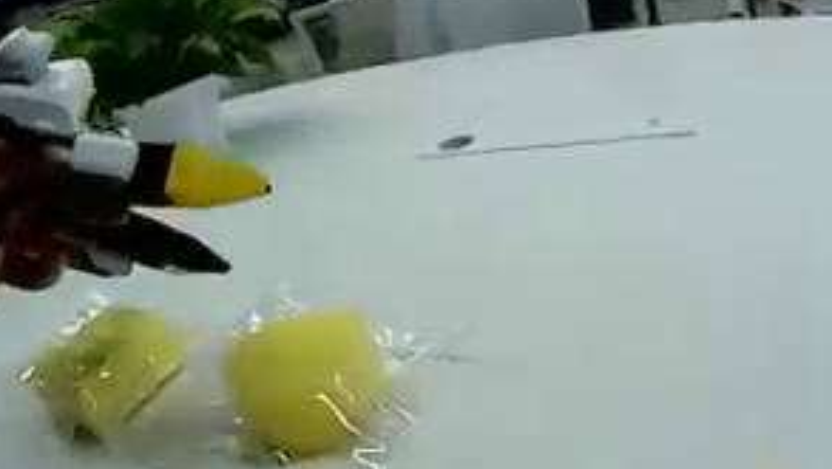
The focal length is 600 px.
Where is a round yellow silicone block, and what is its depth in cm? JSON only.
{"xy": [305, 379], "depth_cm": 27.2}
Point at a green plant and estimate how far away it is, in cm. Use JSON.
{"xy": [171, 27], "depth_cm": 78.6}
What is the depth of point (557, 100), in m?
0.687
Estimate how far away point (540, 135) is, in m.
0.591
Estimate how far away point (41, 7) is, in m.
5.146
